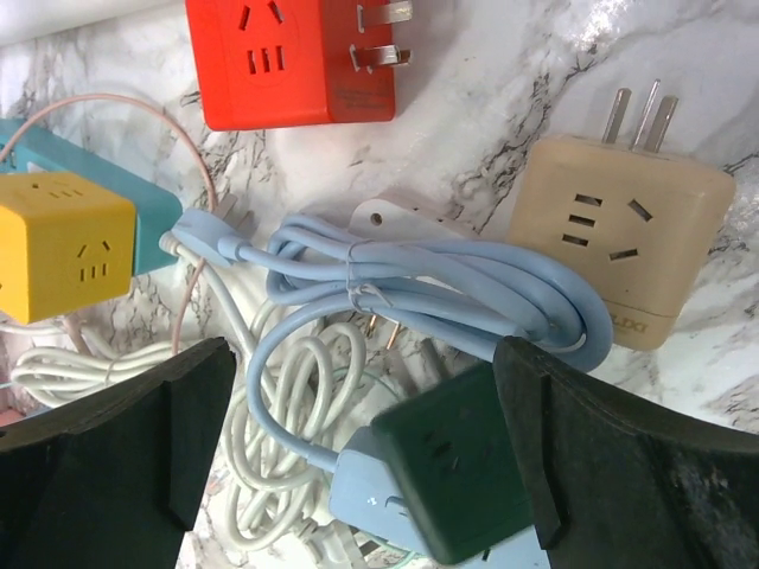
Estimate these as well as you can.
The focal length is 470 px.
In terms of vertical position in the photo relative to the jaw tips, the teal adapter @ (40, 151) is further up.
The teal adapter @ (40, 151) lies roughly 26.7 centimeters from the fingertips.
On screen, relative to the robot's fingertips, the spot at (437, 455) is lower.
